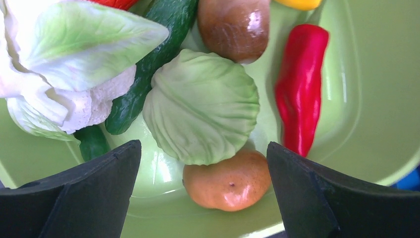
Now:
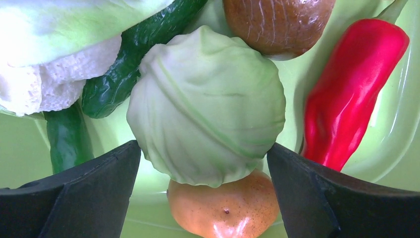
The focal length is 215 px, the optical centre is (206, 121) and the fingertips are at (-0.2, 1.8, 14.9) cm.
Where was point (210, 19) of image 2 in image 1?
[191, 44]
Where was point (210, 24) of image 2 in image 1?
[191, 47]
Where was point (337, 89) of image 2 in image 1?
[292, 75]
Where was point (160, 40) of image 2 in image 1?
[160, 64]
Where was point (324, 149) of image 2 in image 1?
[296, 122]
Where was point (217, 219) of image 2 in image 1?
[226, 191]
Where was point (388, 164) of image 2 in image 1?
[351, 124]
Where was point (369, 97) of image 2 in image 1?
[315, 76]
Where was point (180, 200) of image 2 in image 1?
[194, 184]
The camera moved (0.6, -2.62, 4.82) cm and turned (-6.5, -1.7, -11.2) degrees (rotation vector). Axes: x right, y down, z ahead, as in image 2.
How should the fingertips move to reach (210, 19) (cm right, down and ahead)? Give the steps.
Match in image 1: (191, 44)
Lens distortion: small
Corrected for the turn = (191, 44) rotated by (6.5, 1.7, 11.2) degrees = (215, 14)
Parallax in x = 215 - 210 = 5 px, too small to triangulate
Depth by eye ≈ 16.5 cm
Right of the camera = (x - centre x) * depth / focal length = (210 - 206) * 16.5 / 215 = 0.3 cm
Down from the camera = (y - centre y) * depth / focal length = (19 - 121) * 16.5 / 215 = -7.8 cm
Offset = (right, down, depth) - fingertips = (0.3, -7.8, 16.5) - (-0.2, 1.8, 14.9) = (0.5, -9.6, 1.6) cm
Between the fingers? no
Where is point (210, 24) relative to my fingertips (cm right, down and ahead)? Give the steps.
Match in image 1: (191, 47)
Lens distortion: small
Corrected for the turn = (191, 47) rotated by (6.5, 1.7, 11.2) degrees = (215, 18)
Parallax in y = 18 - 24 = -6 px, too small to triangulate
Depth by eye ≈ 16.6 cm
Right of the camera = (x - centre x) * depth / focal length = (210 - 206) * 16.6 / 215 = 0.3 cm
Down from the camera = (y - centre y) * depth / focal length = (24 - 121) * 16.6 / 215 = -7.5 cm
Offset = (right, down, depth) - fingertips = (0.3, -7.5, 16.6) - (-0.2, 1.8, 14.9) = (0.5, -9.3, 1.7) cm
Between the fingers? no
